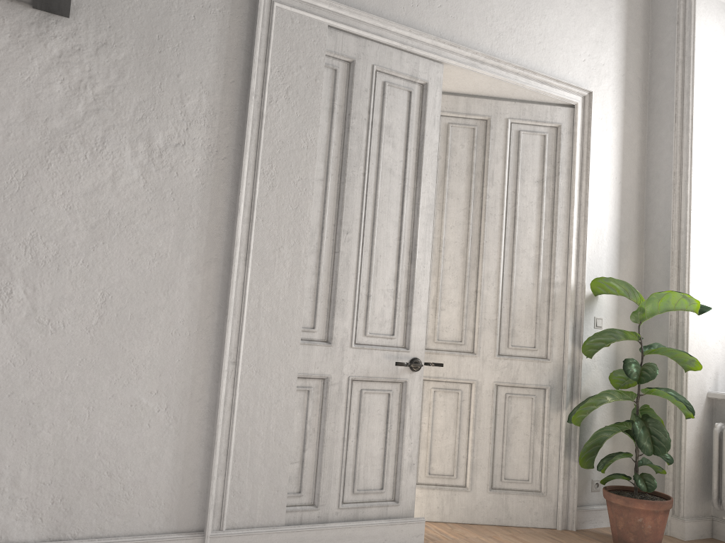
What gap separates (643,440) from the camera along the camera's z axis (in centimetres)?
363

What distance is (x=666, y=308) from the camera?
3803 mm

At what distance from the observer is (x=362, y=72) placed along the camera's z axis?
356 cm

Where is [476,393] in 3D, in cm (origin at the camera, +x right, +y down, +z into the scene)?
(74, 75, 406)

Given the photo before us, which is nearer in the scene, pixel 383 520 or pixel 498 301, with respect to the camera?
pixel 383 520

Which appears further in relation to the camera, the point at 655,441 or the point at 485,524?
the point at 485,524

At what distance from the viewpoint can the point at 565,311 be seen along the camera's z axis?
164 inches

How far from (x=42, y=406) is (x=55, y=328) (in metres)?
0.34

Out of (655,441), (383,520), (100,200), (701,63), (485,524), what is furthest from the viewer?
(701,63)

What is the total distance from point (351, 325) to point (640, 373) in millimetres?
1749

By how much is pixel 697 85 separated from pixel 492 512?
321 centimetres

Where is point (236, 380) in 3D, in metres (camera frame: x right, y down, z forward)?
(-0.62, 0.51, 3.10)

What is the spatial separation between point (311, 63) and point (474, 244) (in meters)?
1.59

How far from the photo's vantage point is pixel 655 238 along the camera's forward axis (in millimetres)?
4447

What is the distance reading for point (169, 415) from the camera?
9.68 ft

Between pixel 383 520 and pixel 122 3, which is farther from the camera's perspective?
pixel 383 520

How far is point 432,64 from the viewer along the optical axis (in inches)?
149

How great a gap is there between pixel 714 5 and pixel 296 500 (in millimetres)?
4390

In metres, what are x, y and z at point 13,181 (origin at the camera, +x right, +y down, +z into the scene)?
(-1.51, -0.41, 2.71)

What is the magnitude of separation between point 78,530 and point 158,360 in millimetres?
800

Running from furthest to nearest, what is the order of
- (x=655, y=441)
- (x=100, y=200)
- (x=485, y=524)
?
(x=485, y=524)
(x=655, y=441)
(x=100, y=200)

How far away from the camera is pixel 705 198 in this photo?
4.30 metres

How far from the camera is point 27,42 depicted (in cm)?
277
